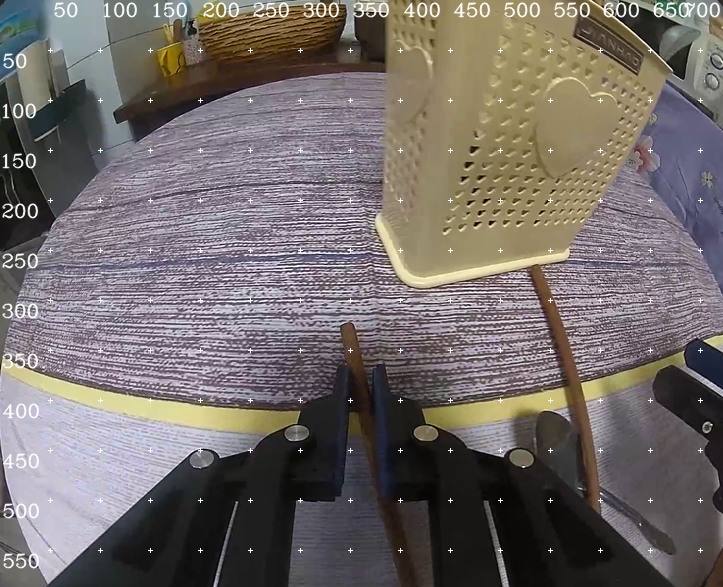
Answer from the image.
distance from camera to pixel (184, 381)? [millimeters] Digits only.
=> 123
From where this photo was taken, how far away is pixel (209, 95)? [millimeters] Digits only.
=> 519
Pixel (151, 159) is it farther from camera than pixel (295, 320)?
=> Yep
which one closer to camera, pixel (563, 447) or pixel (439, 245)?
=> pixel (563, 447)
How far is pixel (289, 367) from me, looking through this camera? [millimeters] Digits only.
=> 132
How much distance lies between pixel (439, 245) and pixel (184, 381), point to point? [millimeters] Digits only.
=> 136
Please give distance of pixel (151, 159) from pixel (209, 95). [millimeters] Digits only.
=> 417
